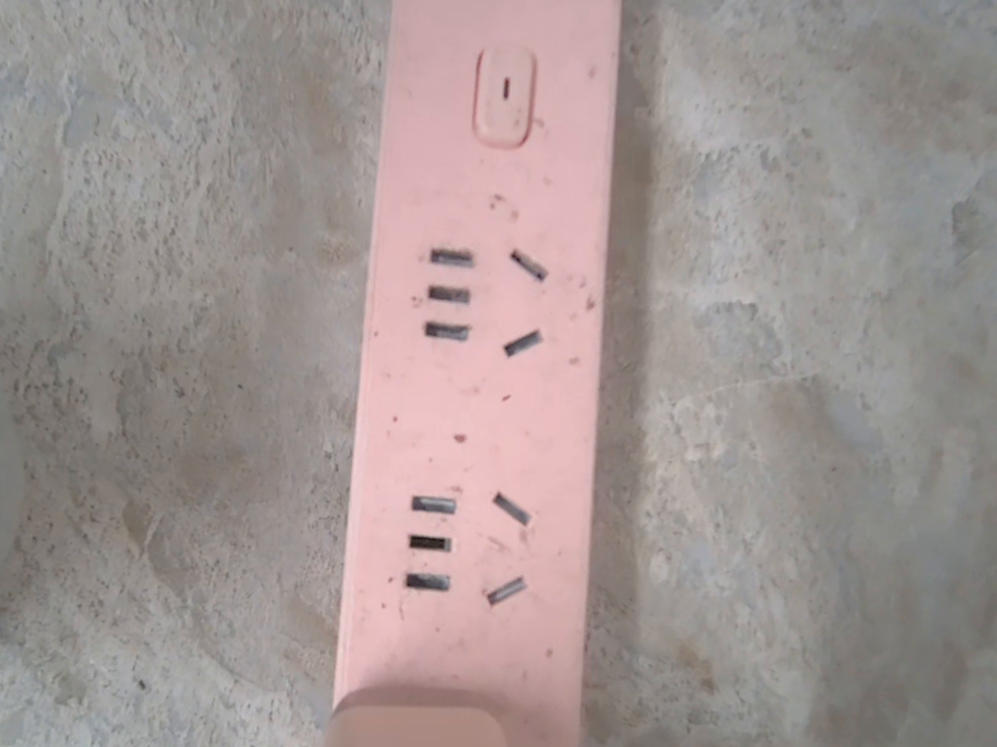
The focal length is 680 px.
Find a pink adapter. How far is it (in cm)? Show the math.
Location: (463, 616)
Edges: (358, 408), (595, 434)
Size in the image = √((595 − 358)² + (434 − 408)²) = 238 px
Physical size ≈ 4.5 cm
Distance = focal length × physical size / size in the image = 680 × 4.5 / 238 = 12.9 cm
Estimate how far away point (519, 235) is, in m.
0.132
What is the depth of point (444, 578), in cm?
12.3
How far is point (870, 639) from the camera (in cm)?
16.2
